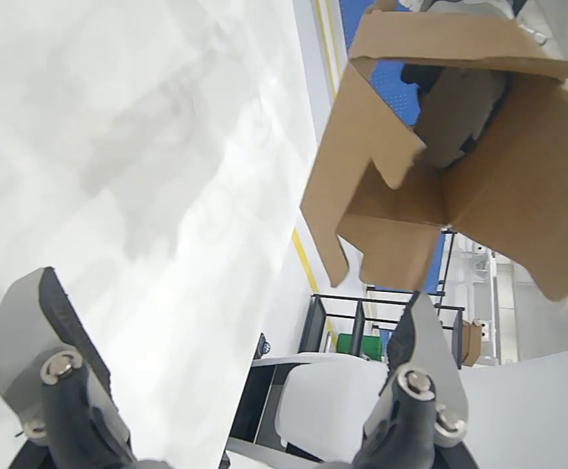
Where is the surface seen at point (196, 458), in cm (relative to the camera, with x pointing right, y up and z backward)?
(-9.0, -23.6, -29.9)

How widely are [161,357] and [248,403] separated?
551mm

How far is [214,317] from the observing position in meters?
0.337

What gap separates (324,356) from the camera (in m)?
0.641

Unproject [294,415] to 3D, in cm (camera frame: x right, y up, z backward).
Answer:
(2.1, -32.1, -53.6)

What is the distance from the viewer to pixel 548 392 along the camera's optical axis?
377mm

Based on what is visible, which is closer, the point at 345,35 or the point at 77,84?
the point at 77,84

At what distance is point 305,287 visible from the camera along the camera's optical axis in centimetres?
248.5

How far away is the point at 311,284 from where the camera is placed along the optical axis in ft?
8.628

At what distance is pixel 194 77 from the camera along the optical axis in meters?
0.298

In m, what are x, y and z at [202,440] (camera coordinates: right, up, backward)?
(-0.086, -0.222, -0.312)

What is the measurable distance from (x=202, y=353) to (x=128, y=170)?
0.193 metres

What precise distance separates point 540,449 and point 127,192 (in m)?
0.493

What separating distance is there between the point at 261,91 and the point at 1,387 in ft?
1.413

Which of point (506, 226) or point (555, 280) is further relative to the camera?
point (506, 226)

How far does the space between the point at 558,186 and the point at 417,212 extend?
6.3 cm

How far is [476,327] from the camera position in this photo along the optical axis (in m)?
2.157

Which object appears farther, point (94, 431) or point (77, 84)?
point (77, 84)

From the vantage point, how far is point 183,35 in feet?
0.925

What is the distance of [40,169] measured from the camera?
6.40 inches

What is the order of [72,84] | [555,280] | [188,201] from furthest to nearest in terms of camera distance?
[188,201]
[72,84]
[555,280]

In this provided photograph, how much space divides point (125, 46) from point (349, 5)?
2883 millimetres

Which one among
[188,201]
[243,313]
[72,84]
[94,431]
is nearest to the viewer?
[94,431]
